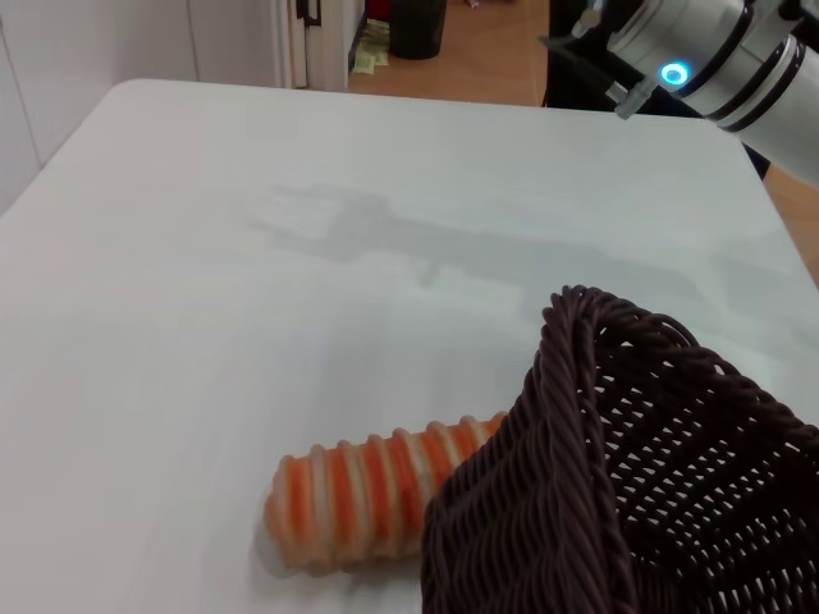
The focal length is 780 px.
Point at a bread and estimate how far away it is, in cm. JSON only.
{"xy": [346, 500], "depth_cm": 40.4}
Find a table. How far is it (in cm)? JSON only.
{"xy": [256, 256], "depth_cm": 62.8}
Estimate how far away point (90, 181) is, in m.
0.705
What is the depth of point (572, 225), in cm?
68.2
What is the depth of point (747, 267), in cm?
64.8
